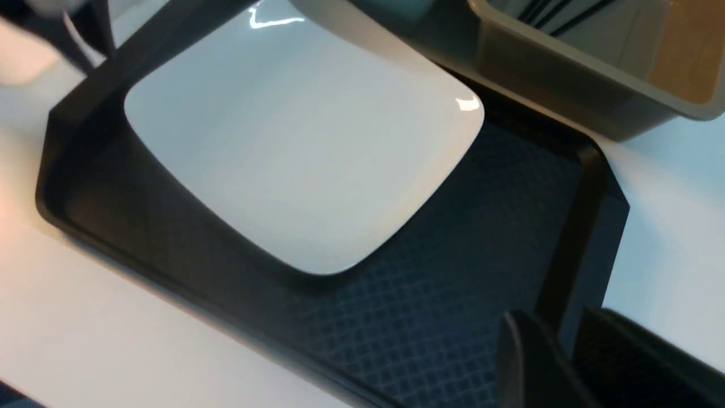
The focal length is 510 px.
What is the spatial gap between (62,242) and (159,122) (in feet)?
0.391

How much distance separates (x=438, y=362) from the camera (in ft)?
1.236

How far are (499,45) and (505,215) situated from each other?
5.87 inches

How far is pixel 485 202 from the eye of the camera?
44.3 cm

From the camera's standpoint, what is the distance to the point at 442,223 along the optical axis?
1.406 ft

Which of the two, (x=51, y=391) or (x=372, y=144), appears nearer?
(x=51, y=391)

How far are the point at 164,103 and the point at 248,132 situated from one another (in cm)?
7.3

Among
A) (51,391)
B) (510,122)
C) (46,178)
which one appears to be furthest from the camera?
(510,122)

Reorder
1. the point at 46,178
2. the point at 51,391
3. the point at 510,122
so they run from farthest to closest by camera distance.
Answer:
the point at 510,122 → the point at 46,178 → the point at 51,391

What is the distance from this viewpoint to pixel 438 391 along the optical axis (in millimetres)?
367

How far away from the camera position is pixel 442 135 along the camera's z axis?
45.4 centimetres

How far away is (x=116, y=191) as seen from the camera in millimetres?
401

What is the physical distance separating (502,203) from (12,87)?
0.424 m

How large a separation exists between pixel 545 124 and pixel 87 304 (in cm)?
40.6

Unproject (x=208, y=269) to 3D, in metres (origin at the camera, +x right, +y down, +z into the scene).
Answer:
(-0.122, 0.042, 0.383)

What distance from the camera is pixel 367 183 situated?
429 mm

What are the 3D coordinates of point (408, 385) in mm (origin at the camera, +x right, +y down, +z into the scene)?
(25, 122, 367)

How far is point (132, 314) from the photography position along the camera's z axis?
0.364 meters

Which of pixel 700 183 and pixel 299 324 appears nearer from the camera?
pixel 299 324

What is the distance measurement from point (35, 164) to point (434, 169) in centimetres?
31.9

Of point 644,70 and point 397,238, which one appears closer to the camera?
point 397,238

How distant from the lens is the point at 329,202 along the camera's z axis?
1.372 ft

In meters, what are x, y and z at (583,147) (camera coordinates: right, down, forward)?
(0.192, -0.060, 0.471)
